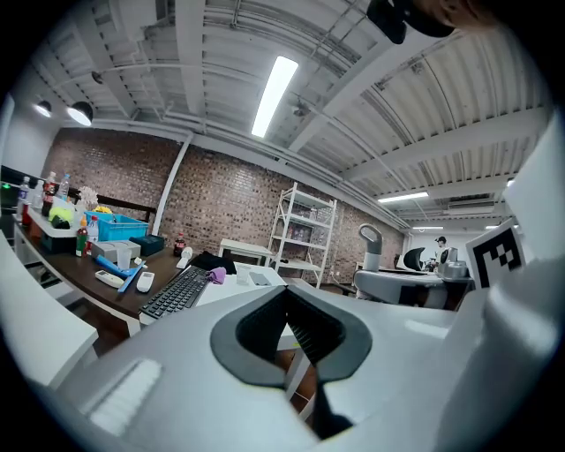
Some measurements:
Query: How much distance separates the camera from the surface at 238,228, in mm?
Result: About 2402 mm
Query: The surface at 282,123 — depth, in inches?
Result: About 79.8 in
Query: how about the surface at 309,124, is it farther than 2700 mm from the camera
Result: No
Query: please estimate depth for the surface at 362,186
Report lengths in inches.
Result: About 138.0 in
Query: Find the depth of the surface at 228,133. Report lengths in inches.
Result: About 77.7 in
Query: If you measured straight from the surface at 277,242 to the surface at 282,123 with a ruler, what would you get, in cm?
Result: About 224.8 cm
